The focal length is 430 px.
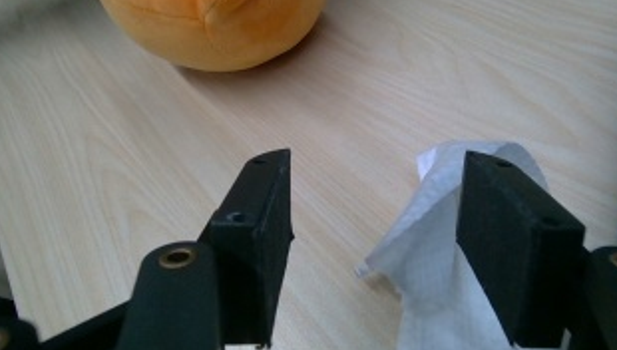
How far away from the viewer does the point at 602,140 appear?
0.177 m

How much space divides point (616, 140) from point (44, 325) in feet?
0.881

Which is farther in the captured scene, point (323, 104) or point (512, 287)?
point (323, 104)

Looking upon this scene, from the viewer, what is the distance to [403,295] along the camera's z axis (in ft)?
0.531

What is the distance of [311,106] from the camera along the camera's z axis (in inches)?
9.47

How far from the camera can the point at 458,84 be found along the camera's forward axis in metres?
0.217

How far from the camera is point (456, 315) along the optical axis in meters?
0.155

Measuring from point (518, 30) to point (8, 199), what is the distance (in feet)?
1.028

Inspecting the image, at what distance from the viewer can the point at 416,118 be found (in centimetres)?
21.4

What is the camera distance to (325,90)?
0.801 feet

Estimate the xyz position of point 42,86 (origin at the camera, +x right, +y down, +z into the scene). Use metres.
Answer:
(-0.203, -0.068, 0.339)

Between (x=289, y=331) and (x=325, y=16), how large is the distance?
20.1 cm

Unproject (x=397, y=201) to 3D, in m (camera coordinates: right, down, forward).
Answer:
(0.040, 0.012, 0.191)

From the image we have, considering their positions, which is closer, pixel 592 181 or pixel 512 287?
pixel 512 287

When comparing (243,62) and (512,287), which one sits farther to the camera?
(243,62)

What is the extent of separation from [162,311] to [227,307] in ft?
0.065

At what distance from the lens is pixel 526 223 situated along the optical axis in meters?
0.070
